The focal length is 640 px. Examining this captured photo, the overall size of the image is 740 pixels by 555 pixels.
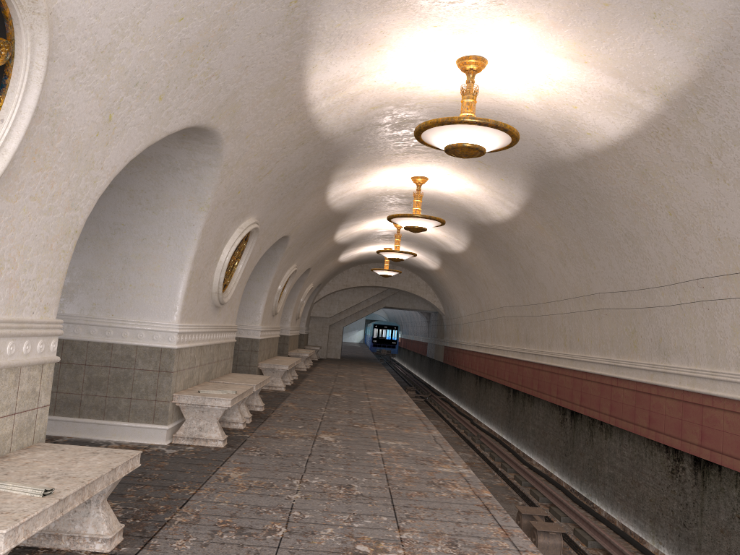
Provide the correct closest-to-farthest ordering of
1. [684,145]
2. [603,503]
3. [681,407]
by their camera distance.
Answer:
[684,145] < [681,407] < [603,503]

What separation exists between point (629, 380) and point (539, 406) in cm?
443

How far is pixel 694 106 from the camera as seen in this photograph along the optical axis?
538cm

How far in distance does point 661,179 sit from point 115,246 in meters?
5.65

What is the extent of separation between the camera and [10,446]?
3.47 metres

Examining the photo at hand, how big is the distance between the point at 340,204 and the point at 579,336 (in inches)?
191

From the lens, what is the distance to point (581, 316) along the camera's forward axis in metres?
10.5

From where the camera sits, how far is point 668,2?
4.53 meters

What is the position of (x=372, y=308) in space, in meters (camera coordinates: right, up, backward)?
(0.11, -1.33, -27.67)

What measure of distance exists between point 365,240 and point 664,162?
40.6 ft

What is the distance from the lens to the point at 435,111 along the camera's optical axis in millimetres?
7674

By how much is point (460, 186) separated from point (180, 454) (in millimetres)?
6848

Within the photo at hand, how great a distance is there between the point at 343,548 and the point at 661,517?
17.8 ft

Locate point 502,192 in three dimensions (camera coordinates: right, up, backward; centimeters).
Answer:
(214, 137, -1036)

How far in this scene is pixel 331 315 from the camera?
85.5 feet

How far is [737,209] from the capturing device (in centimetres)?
577

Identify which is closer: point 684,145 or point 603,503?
point 684,145

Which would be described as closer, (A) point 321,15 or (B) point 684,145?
(A) point 321,15

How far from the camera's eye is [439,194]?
39.4 feet

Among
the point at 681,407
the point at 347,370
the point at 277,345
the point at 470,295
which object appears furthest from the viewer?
the point at 347,370

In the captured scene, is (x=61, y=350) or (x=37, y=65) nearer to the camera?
(x=37, y=65)

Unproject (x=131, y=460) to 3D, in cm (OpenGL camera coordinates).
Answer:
(-135, -104, -363)

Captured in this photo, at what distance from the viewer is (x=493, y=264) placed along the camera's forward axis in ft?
48.1
